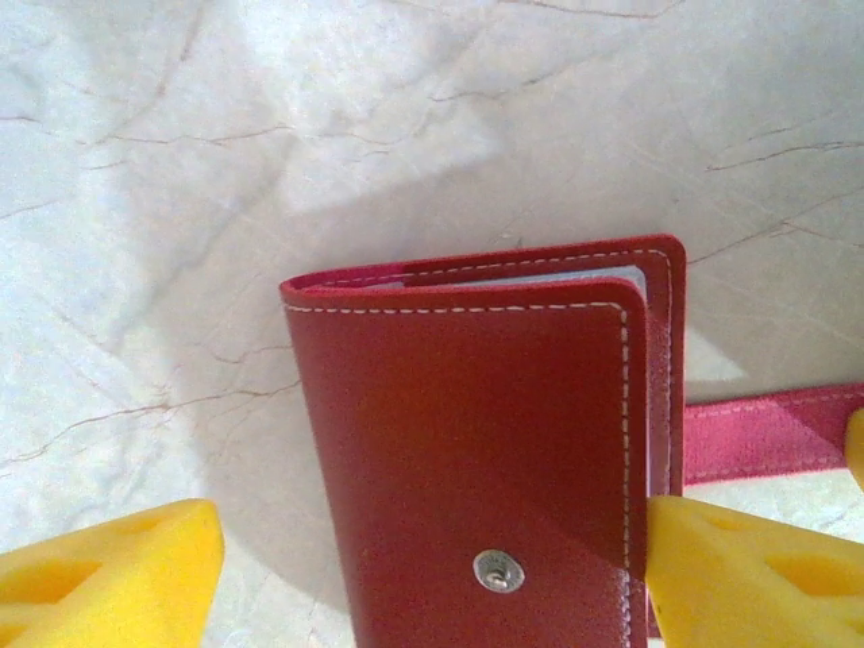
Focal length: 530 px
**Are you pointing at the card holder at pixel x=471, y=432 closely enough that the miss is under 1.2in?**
yes

